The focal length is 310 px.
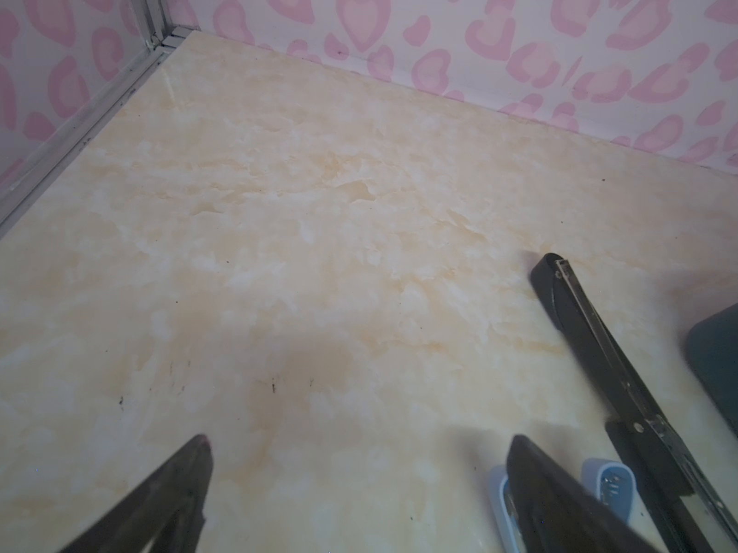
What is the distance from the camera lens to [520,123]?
0.47 metres

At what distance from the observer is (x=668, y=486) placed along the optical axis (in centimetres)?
22.2

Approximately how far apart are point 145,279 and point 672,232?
58.4 centimetres

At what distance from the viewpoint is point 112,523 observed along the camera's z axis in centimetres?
6.1

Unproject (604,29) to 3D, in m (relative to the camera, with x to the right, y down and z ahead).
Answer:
(0.306, -0.301, 0.415)

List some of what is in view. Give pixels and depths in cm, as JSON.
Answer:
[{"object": "light-blue stapler", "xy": [611, 484], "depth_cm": 20.2}, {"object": "black stapler", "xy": [605, 363], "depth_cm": 25.4}]

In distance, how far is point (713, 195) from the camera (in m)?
0.47

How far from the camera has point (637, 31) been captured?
414 millimetres

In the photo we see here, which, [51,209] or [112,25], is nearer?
[51,209]

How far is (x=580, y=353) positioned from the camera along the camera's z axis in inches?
10.69

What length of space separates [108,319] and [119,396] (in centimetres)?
5.5

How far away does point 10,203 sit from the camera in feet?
0.95

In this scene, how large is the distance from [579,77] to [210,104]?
50.7cm

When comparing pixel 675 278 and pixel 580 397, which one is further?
pixel 675 278

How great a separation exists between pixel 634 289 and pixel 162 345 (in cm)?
44.7

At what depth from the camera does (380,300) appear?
27.0 cm

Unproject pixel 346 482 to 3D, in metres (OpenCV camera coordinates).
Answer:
(-0.015, 0.124, 0.198)
